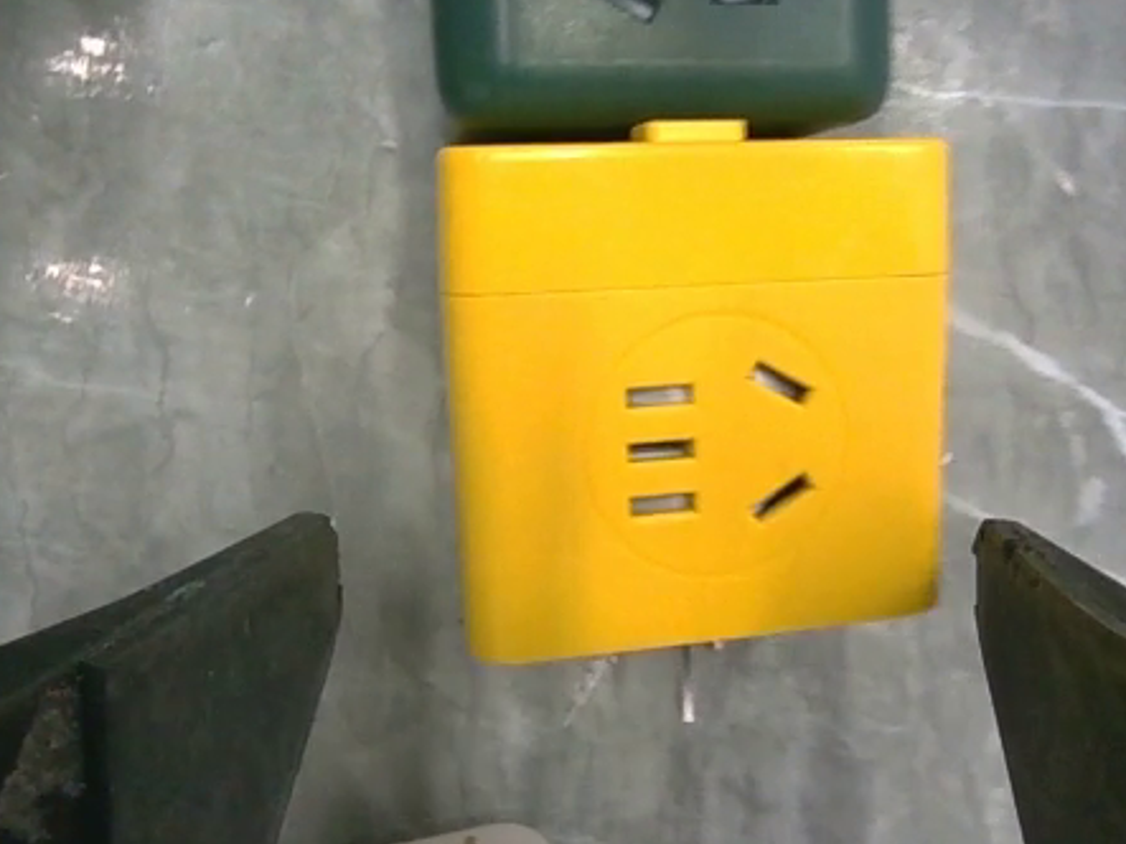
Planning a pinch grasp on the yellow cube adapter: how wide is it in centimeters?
5.7
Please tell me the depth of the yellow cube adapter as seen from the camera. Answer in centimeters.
12.5
